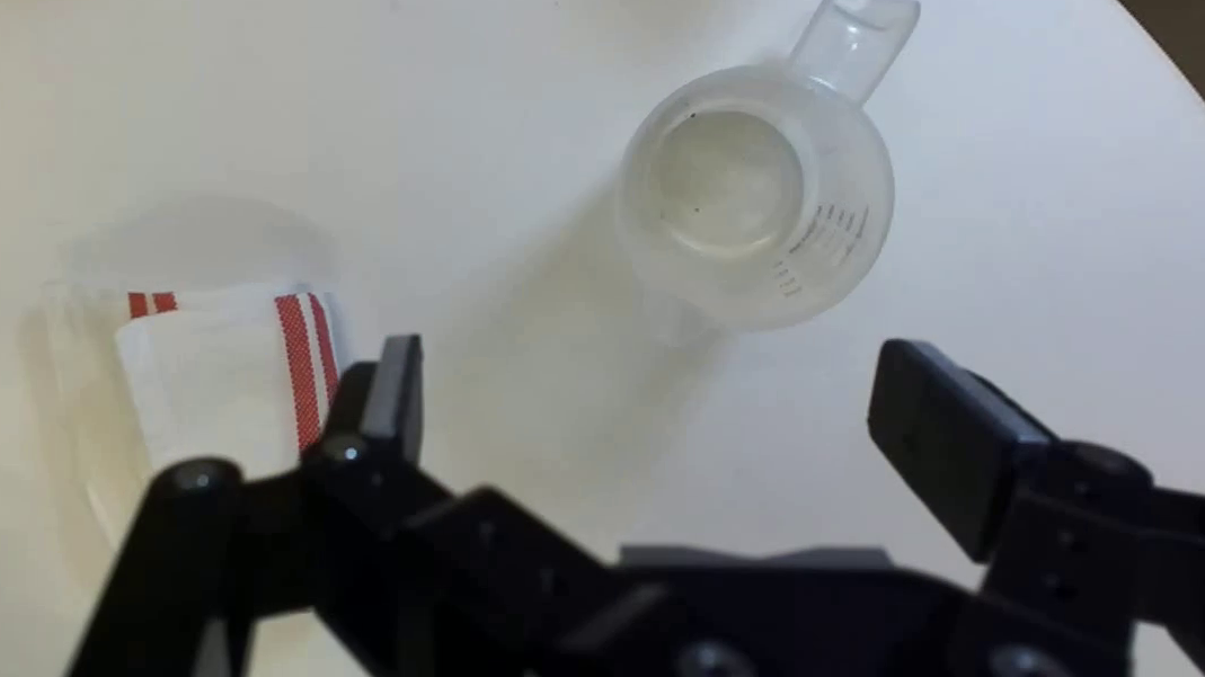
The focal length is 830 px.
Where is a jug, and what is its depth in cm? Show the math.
Location: (755, 177)
Edges: (632, 139), (890, 174)
Size in pixels = sqrt((890 - 632)^2 + (174 - 139)^2) = 260 px
Real size ≈ 10.2 cm
Distance from the camera = focal length * real size / size in pixels = 830 * 10.2 / 260 = 32.6 cm
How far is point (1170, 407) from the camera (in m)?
0.322
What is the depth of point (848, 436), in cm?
35.0
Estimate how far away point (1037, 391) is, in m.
0.331
